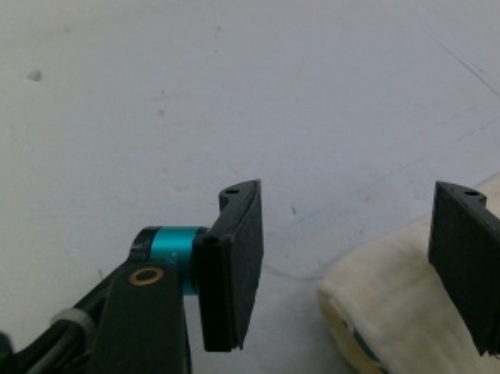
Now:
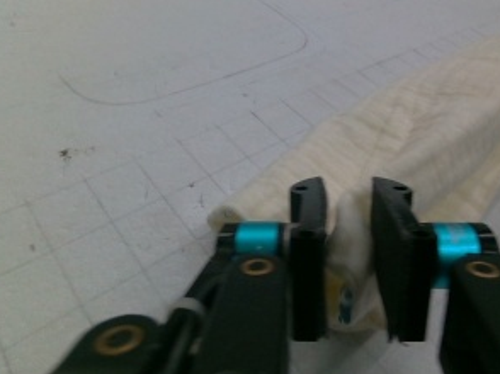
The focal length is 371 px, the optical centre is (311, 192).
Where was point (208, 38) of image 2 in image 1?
[400, 134]
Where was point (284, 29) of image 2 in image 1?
[496, 115]
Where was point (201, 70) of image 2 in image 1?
[401, 203]
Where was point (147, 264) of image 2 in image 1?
out of view
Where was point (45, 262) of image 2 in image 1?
out of view
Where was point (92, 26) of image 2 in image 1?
[253, 111]
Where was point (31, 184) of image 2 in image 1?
out of view
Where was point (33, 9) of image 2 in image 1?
[181, 81]
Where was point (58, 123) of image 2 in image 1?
hidden
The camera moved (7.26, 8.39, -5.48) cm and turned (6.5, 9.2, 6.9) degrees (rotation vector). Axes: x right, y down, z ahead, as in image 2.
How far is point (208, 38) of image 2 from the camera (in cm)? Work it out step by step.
Match in image 1: (400, 134)
Lens distortion: small
Without the rotation = (400, 134) rotated by (-6.5, -9.2, -6.9) degrees = (333, 171)
Parallax in y = 171 - 38 = 133 px
Pixels from centre = 171 - 192 = -21 px
Depth = (focal length · move down - pixels from centre · move ahead) / parallax = (371 · 8.39 - (-21) · (-5.48)) / 133 = (3112.69 - 115.08) / 133 = 2997.61 / 133 = 22.5 cm
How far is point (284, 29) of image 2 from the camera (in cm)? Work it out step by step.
Match in image 1: (496, 115)
Lens distortion: small
Without the rotation = (496, 115) rotated by (-6.5, -9.2, -6.9) degrees = (417, 145)
Parallax in x = 417 - 284 = 133 px
Pixels from centre = 417 - 311 = 106 px
Depth = (focal length · move right - pixels from centre · move ahead) / parallax = (371 · 7.26 - 106 · (-5.48)) / 133 = (2693.46 - (-580.88)) / 133 = 3274.34 / 133 = 24.6 cm
